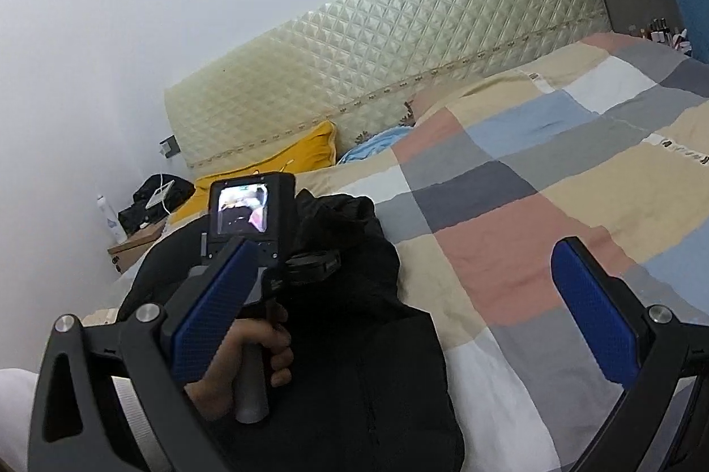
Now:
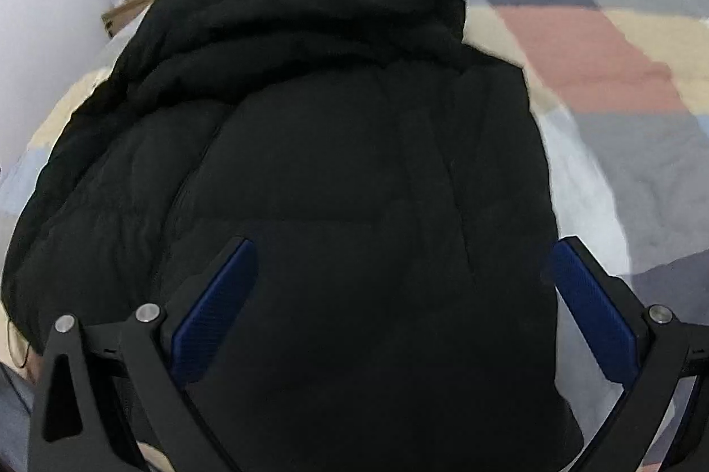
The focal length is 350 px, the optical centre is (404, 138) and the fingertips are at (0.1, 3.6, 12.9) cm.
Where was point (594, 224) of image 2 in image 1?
[517, 434]
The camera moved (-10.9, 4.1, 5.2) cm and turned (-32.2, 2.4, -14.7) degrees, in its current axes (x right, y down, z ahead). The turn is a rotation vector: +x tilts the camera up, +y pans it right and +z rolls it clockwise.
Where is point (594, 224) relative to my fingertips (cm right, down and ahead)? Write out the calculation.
Match in image 1: (517, 434)
Lens distortion: too large to triangulate
Depth by eye ≈ 22.8 cm
Right of the camera ≈ 14.3 cm
Down from the camera ≈ 6.4 cm
Offset = (right, down, depth) - fingertips = (14.3, 6.4, 22.8) - (0.1, 3.6, 12.9) = (14.2, 2.8, 9.9) cm
Between the fingers? no
